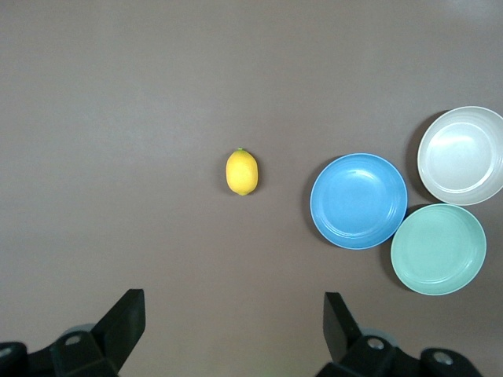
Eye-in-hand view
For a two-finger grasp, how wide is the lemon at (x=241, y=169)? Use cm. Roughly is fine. 6 cm wide.
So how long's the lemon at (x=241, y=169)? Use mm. 91 mm or so.
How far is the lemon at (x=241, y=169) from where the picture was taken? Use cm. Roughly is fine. It's roughly 58 cm from the lens.
